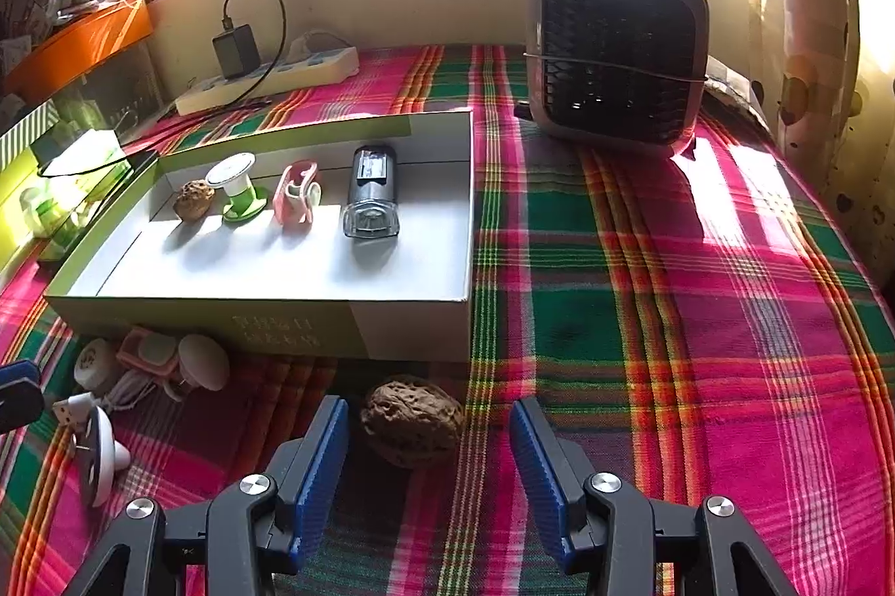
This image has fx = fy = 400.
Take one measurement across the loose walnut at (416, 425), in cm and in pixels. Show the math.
True size ≈ 3.1 cm
Edge pixels: (363, 402), (457, 443)
Apparent size = √((457 − 363)² + (443 − 402)²) = 103 px
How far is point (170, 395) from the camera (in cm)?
14.0
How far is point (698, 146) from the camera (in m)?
0.247
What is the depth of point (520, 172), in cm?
22.9
